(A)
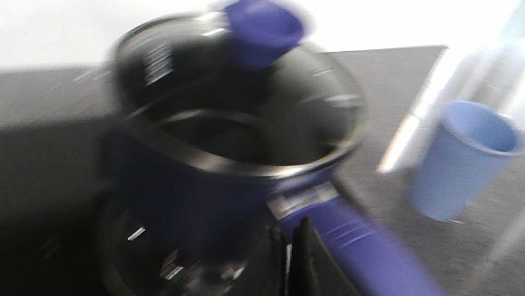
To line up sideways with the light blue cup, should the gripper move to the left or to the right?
right

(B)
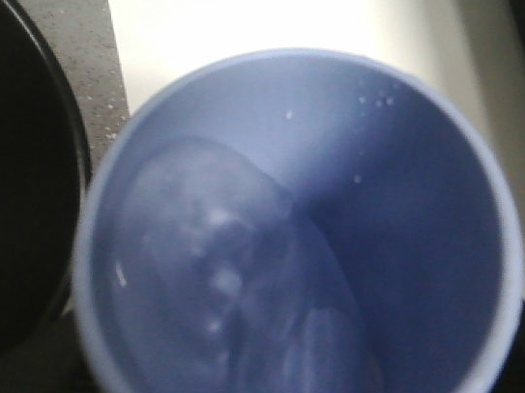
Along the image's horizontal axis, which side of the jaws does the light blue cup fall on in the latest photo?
right

